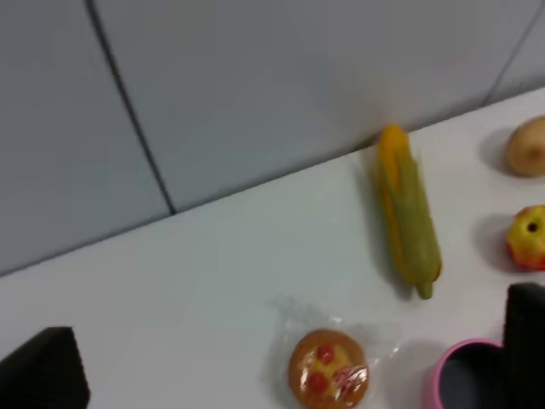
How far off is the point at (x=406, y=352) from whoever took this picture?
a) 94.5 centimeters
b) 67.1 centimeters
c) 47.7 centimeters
c)
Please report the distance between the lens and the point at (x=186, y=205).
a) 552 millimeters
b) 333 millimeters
a)
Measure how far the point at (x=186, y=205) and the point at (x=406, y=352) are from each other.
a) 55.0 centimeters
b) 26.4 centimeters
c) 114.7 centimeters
b)
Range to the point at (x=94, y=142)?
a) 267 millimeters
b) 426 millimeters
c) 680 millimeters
b)
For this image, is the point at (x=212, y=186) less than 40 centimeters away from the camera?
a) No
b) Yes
a)
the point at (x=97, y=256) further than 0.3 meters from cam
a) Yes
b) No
a)
